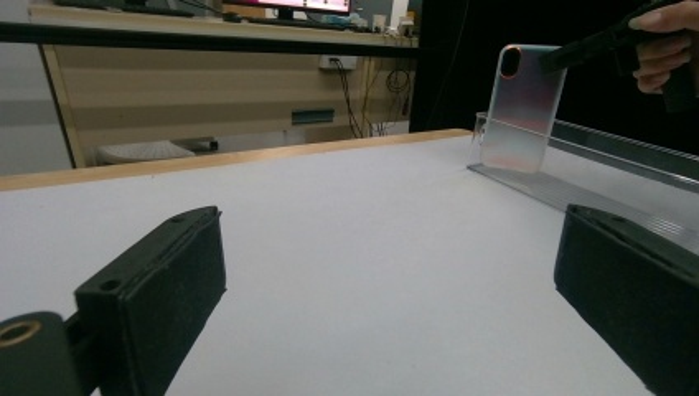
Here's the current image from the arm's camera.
1. In the real world, how wide is the phone? Tell me briefly.
Around 7.6 cm, I'd say.
2. From end to end, how long is the phone? Tell me briefly.
It's 14.6 cm long.
3. camera to the phone distance pls
Tell me briefly.
Maybe 42.4 cm.
